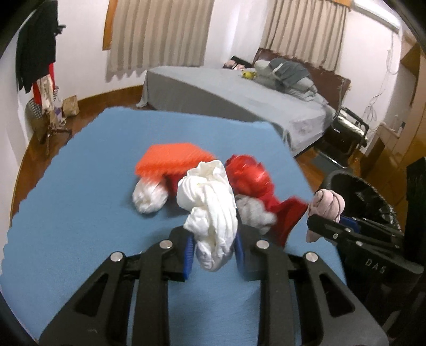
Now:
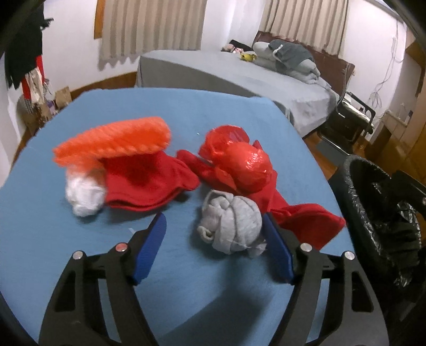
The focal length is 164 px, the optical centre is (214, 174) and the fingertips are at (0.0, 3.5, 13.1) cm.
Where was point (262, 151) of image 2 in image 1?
[265, 169]
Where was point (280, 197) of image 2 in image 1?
[276, 199]
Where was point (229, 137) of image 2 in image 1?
[245, 162]
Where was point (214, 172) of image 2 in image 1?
[236, 184]
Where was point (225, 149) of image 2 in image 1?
[243, 170]
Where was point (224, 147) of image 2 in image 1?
[242, 169]
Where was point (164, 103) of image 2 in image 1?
[188, 128]
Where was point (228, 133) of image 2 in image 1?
[244, 160]
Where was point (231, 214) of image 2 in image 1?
[247, 208]
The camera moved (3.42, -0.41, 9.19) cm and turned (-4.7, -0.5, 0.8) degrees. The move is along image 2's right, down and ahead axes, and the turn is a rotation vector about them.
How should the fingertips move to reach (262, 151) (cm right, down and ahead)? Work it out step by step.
In image 1: (265, 169)
Lens distortion: small
With the camera's turn undone = (265, 169) rotated by (4.7, 0.5, -0.8) degrees = (267, 155)
Disparity in x = 267 − 262 = 5 px, too small to triangulate
Depth ≈ 13.7 cm
Right of the camera ≈ 4.2 cm
Down from the camera ≈ -2.0 cm
Offset = (right, down, depth) − fingertips = (4.2, -2.0, 13.7) − (0.0, 3.5, 13.1) = (4.2, -5.5, 0.6) cm
Between the fingers? no
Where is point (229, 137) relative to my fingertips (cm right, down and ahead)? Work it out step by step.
In image 1: (245, 162)
Lens distortion: small
With the camera's turn undone = (245, 162) rotated by (4.7, 0.5, -0.8) degrees = (247, 148)
Disparity in x = 247 − 229 = 18 px
Pixels from centre = 247 − 214 = 33 px
Depth = (focal length × move right − pixels from centre × move ahead) / disparity = (164 × 3.42 − 33 × 9.19) / 18 = (560.88 − 303.27) / 18 = 257.61 / 18 = 14.3 cm
Right of the camera = (x − centre x) × depth / focal length = (229 − 214) × 14.3 / 164 = 1.3 cm
Down from the camera = (y − centre y) × depth / focal length = (137 − 174) × 14.3 / 164 = -3.2 cm
Offset = (right, down, depth) − fingertips = (1.3, -3.2, 14.3) − (0.0, 3.5, 13.1) = (1.3, -6.7, 1.2) cm
Between the fingers? no
